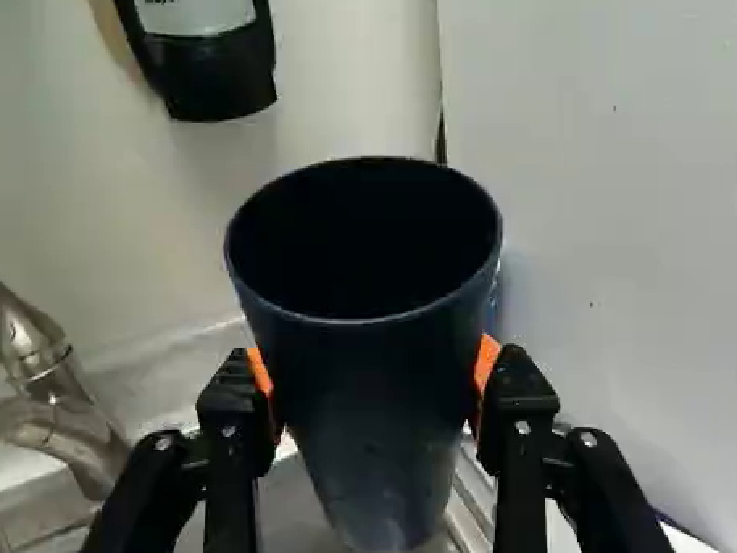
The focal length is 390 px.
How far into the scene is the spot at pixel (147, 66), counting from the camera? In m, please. Depth: 0.284 metres.
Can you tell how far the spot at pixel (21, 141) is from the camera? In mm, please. I'd say 337 millimetres.
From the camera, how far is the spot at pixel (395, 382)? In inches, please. I'd estimate 3.5 inches.
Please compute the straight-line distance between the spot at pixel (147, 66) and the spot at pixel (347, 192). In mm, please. Estimated: 261 millimetres.
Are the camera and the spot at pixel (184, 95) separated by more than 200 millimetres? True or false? true
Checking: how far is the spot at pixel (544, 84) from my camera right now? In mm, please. The depth is 274 millimetres.
